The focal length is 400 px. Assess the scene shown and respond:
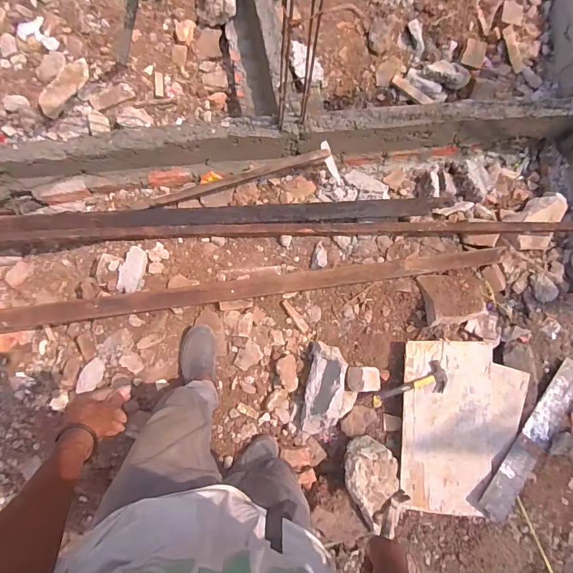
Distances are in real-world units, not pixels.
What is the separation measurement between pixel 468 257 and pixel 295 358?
67.8cm

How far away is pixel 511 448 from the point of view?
1.295m

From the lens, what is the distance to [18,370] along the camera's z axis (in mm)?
1285

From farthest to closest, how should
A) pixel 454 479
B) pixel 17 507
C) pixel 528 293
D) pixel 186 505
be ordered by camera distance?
pixel 528 293
pixel 454 479
pixel 186 505
pixel 17 507

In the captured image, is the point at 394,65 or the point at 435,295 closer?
the point at 435,295

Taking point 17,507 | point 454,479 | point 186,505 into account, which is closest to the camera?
point 17,507

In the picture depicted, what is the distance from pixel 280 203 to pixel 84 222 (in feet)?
2.169

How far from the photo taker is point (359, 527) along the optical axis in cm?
117.9

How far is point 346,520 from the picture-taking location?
3.916ft

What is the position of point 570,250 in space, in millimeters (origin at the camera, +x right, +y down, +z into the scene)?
(1064, -133, 1512)

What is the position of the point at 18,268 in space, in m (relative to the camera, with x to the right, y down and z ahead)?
(-0.958, -0.064, 1.445)

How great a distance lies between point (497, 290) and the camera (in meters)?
1.434

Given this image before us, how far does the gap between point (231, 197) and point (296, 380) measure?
673mm

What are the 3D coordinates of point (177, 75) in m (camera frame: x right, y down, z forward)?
(-0.412, -0.797, 1.527)

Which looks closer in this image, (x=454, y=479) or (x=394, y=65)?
(x=454, y=479)

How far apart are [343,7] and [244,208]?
90.0 centimetres

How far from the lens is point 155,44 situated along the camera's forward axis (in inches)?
58.95

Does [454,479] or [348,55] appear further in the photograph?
[348,55]

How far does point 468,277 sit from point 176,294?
3.242ft

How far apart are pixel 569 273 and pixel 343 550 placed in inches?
48.90

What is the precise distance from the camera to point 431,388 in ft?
4.342

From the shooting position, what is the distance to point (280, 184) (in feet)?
4.814

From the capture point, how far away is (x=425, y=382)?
4.342 ft
